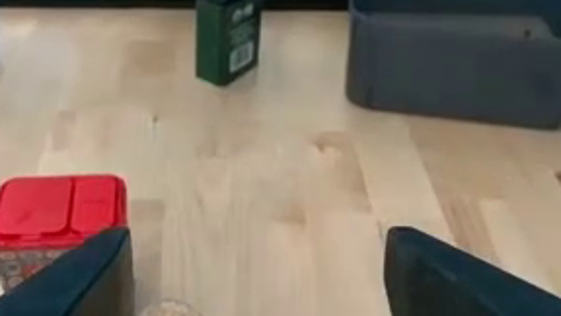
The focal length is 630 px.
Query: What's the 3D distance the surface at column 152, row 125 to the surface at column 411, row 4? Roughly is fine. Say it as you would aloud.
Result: twenty-eight centimetres
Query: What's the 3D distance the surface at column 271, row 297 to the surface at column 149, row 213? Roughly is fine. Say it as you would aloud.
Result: ten centimetres
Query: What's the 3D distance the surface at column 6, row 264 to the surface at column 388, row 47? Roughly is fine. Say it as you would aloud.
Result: thirty-two centimetres
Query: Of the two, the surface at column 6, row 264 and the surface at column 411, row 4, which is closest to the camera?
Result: the surface at column 6, row 264
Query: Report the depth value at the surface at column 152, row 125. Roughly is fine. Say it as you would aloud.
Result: forty-nine centimetres
